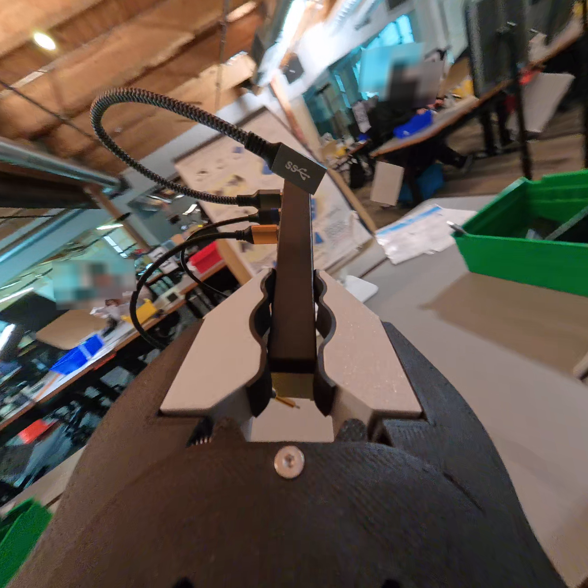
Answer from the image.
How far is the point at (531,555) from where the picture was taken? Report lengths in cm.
Approximately 4.2 centimetres.
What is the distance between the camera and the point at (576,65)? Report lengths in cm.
I'd say 254.8 centimetres.
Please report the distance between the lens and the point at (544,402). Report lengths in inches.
11.8 inches, roughly.
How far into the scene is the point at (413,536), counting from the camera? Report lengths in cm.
4.1 centimetres.
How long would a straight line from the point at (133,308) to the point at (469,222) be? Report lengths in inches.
24.6 inches
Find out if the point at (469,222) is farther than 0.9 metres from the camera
nope
